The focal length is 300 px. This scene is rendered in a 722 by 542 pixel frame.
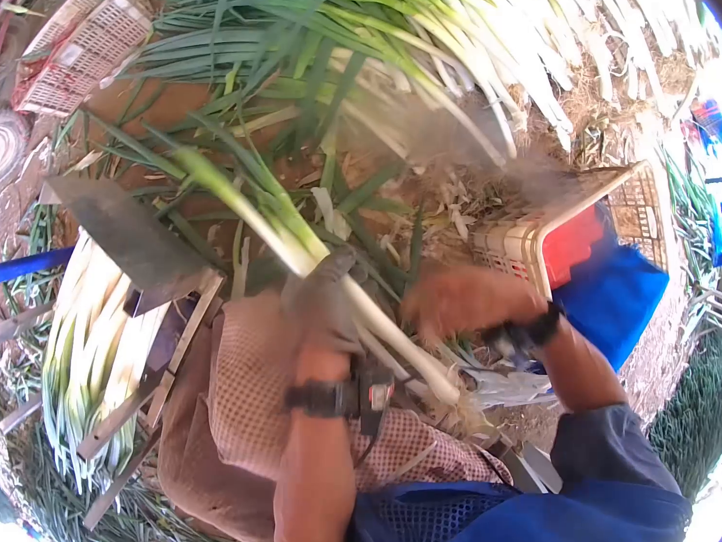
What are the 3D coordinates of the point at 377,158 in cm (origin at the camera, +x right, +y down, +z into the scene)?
(4.2, -28.2, 70.4)

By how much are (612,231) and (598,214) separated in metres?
0.06

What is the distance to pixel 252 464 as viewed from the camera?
0.25m

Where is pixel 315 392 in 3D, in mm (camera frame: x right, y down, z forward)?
(-40, 109, 247)

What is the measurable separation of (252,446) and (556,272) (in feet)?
2.17

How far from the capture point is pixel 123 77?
537mm

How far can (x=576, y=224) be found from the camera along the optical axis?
606 mm

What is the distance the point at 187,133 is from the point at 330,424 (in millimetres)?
723

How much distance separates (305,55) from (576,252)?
0.76 metres

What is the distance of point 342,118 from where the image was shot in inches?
24.49

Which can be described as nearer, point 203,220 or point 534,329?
point 534,329

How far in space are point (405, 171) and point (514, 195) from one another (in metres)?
0.29

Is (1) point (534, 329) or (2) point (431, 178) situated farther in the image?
(2) point (431, 178)

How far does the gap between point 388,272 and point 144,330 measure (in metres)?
0.51

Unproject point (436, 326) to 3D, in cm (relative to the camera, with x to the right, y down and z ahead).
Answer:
(7.9, 5.7, 29.8)

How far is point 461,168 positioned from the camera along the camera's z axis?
61.6 centimetres

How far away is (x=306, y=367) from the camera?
10.25 inches

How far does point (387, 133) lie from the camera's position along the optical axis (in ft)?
1.95

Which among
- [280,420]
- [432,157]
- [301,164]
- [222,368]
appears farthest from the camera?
[301,164]

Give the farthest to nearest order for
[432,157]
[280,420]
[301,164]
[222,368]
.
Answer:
[301,164], [432,157], [222,368], [280,420]

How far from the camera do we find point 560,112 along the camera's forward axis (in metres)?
0.40

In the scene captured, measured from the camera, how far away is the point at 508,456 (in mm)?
488

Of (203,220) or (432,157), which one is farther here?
(203,220)
